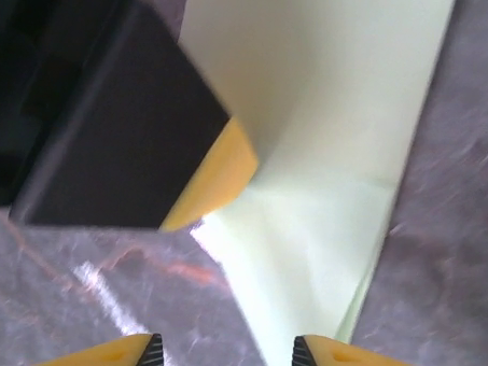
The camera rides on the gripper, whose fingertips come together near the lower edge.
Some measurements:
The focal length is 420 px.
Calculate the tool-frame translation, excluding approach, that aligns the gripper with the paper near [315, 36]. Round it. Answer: It's 3 centimeters to the right and 6 centimeters up in the gripper's frame.
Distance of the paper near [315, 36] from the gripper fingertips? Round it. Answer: Close to 10 centimeters.
